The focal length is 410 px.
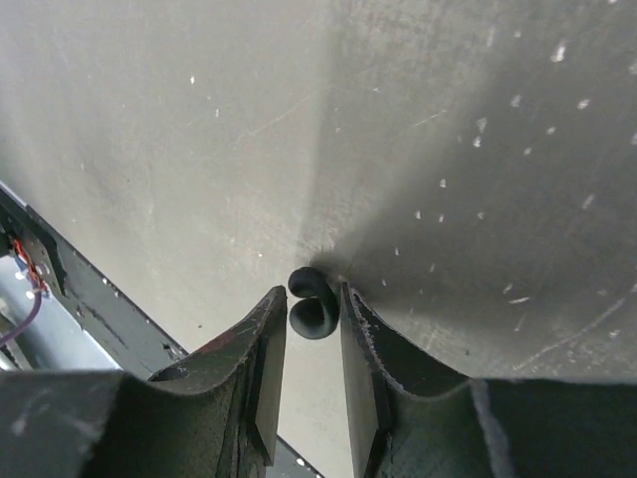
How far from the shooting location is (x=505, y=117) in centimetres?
9.1

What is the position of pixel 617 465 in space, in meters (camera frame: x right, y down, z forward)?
(0.022, 0.017, 0.030)

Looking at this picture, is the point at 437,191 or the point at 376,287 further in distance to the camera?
the point at 376,287

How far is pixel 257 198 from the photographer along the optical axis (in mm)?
160

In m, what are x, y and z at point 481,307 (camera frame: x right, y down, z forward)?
(0.047, 0.020, 0.117)

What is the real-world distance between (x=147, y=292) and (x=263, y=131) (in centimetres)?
18.2

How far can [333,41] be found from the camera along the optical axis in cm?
11.0

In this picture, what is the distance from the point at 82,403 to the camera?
0.107 feet

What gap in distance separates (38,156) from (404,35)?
0.980ft

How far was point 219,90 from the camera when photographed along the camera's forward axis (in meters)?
0.147

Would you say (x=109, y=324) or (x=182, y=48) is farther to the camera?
(x=109, y=324)

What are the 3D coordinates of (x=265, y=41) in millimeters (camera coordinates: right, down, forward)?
(-16, -60, 125)

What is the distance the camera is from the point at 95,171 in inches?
9.67

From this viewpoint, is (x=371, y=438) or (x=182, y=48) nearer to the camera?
(x=371, y=438)

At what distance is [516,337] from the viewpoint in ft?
0.374

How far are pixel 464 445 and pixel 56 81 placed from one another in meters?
0.267

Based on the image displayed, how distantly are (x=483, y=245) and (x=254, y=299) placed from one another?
0.116 metres

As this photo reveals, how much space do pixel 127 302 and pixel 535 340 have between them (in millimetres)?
286

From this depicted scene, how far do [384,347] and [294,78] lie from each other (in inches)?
3.23

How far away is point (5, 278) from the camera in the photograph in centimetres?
58.7

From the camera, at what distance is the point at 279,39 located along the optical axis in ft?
0.397

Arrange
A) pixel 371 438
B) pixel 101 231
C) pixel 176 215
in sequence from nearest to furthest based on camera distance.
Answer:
1. pixel 371 438
2. pixel 176 215
3. pixel 101 231

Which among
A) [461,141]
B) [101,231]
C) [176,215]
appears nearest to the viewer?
[461,141]
